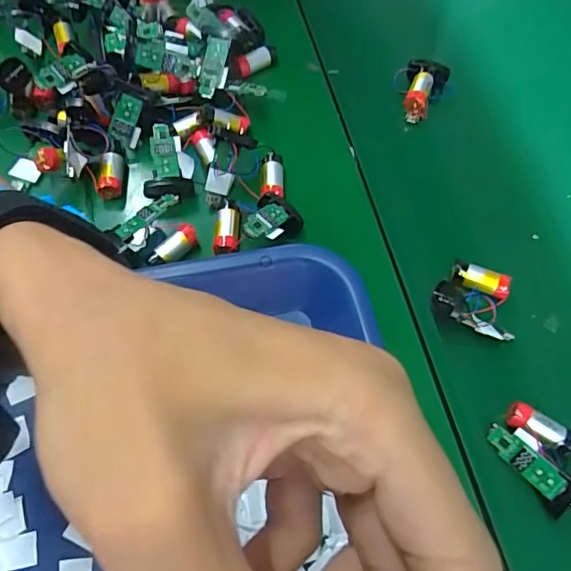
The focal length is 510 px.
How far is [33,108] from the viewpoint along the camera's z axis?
374 mm

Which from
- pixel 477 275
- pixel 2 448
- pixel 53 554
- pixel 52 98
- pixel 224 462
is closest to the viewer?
pixel 224 462

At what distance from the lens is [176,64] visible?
1.133 feet

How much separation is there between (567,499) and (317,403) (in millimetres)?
225

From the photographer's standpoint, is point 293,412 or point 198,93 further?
point 198,93

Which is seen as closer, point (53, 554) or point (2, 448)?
point (2, 448)

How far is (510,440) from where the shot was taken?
0.913 feet

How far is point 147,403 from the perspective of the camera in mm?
97

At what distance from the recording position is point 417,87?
1.276 feet

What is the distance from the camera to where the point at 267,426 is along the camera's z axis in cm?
11.1

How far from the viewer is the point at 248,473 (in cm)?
10.7

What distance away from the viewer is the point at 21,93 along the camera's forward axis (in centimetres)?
36.5

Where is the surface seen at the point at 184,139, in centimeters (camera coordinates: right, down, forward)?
(-7.1, -10.3, 36.0)

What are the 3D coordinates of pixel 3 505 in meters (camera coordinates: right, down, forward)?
(-0.143, 0.111, 0.259)

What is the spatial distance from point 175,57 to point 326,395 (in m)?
0.31

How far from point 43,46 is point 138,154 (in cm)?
12.9

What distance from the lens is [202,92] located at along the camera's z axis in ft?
1.22

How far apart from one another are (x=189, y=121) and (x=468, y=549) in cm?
33.3

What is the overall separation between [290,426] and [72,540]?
0.20 m

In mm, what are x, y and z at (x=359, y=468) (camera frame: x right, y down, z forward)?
(16, 39, 108)

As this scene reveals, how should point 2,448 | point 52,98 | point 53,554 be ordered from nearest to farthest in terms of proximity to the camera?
point 2,448, point 53,554, point 52,98

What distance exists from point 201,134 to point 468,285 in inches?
8.22

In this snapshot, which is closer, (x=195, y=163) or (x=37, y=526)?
(x=37, y=526)
